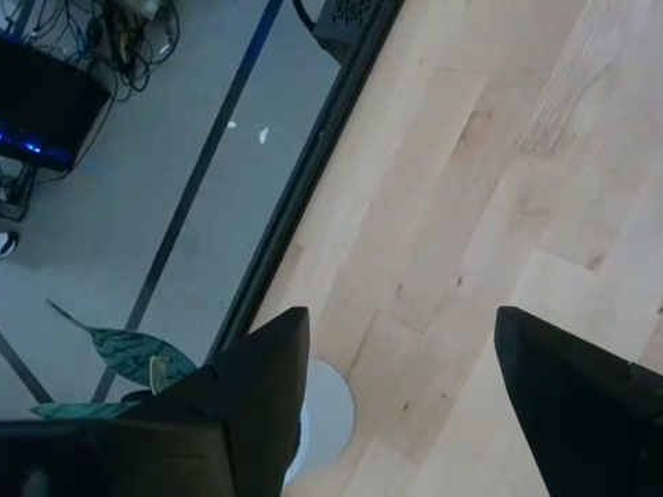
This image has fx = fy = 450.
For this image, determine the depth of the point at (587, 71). I'd estimate 0.328 metres.
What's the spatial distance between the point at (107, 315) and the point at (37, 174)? About 1.004 metres, straight-line.
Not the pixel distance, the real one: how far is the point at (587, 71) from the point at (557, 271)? That's roughly 0.156 metres.
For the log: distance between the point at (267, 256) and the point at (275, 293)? 0.038 metres or so.
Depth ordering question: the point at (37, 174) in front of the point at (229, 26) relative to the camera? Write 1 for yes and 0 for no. 0
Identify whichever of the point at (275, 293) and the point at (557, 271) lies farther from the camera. The farther one is the point at (275, 293).
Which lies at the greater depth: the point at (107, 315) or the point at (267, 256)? That would be the point at (107, 315).
